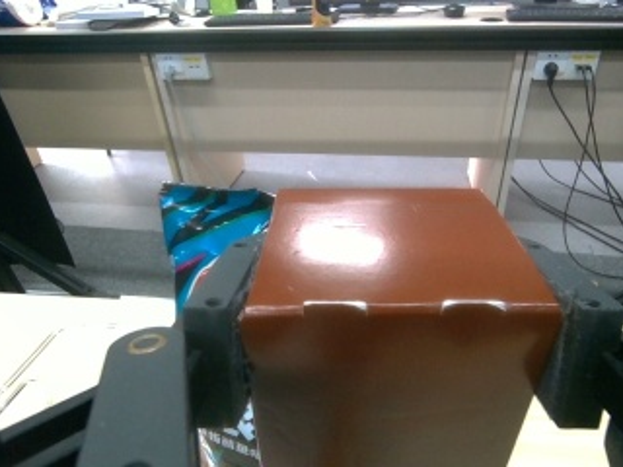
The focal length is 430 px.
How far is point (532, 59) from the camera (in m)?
1.21
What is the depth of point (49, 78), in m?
1.41
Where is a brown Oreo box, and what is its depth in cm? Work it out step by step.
Pixel: (402, 318)
Opposite edges: (242, 327), (557, 327)
Apparent span = 557 - 242 = 315 px
Physical span ≈ 5.4 cm
Depth = focal length * physical span / apparent span = 430 * 5.4 / 315 = 7.4 cm
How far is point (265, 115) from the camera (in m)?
1.42
